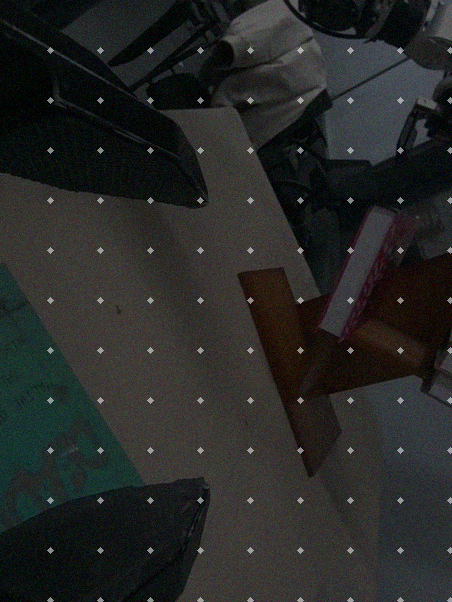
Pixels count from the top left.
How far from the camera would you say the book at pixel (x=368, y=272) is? ~0.474 metres
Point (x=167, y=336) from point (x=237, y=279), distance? ~0.196 metres
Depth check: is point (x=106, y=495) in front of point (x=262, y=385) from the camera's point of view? yes
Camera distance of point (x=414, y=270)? ~0.649 metres
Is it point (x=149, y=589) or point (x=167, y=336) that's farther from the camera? point (x=167, y=336)
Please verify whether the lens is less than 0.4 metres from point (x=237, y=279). no
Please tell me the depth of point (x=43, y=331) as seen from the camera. ~0.279 metres
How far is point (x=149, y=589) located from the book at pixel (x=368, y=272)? ~0.445 metres
